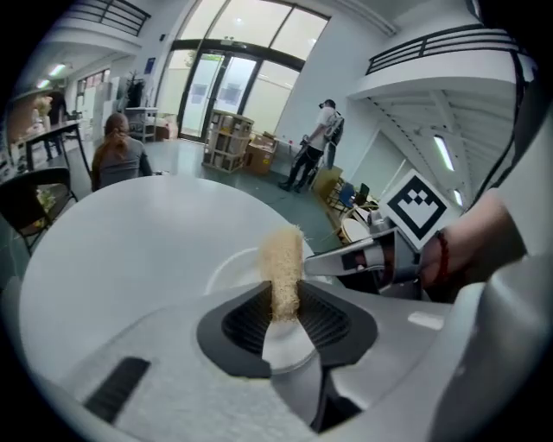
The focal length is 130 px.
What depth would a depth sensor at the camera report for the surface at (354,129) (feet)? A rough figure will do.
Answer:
Approximately 10 feet
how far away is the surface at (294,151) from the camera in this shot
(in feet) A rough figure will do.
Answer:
Approximately 9 feet
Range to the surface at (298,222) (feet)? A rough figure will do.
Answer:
Approximately 6 feet
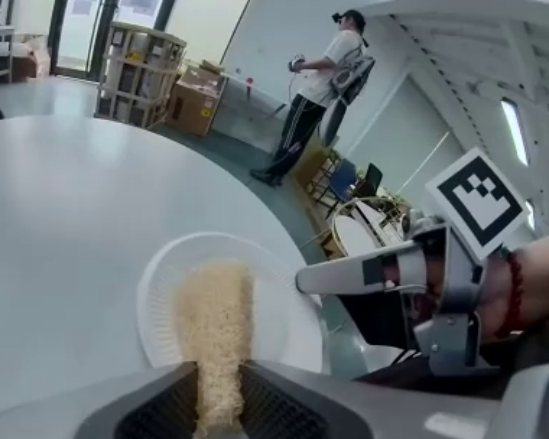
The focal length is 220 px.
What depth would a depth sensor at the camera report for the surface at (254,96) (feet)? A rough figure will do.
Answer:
Approximately 9 feet
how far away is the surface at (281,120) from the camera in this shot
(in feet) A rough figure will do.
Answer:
Approximately 10 feet
